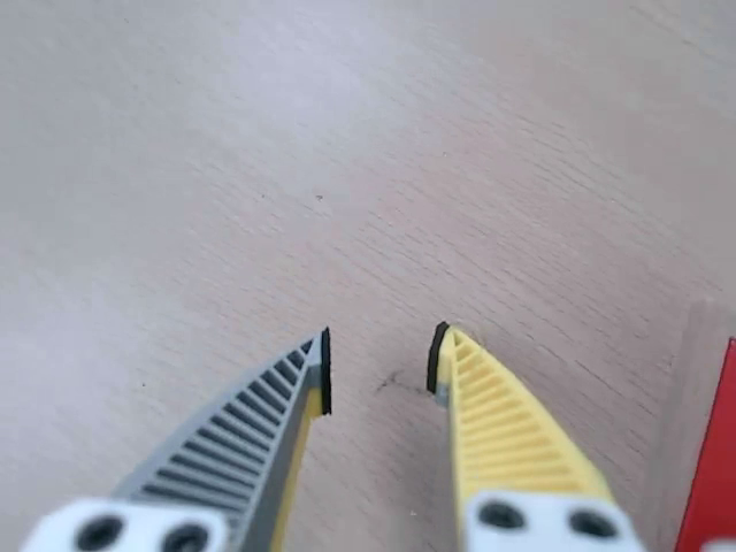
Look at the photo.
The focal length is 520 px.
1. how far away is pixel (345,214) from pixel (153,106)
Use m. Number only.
0.071
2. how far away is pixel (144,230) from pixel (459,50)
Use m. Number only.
0.121
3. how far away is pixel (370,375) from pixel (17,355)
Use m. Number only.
0.106
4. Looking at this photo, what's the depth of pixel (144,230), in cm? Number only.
16.4
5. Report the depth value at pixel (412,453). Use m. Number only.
0.161
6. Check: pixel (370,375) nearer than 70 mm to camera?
No
